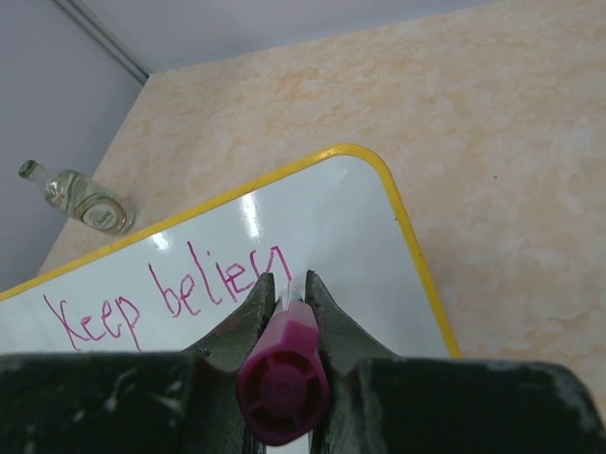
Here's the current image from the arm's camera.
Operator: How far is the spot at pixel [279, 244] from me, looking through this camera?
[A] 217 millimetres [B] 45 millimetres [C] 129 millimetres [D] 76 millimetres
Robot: A
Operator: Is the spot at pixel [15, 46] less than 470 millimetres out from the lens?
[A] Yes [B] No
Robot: B
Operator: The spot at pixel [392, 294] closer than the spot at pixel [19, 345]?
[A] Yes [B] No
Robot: A
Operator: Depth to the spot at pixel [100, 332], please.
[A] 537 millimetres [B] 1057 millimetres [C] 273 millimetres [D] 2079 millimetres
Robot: C
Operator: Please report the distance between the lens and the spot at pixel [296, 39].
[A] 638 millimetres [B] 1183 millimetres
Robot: A
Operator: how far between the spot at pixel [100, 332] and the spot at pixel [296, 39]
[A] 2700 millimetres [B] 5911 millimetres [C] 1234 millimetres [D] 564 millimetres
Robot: D
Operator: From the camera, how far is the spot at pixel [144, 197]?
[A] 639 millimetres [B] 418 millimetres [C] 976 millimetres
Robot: A
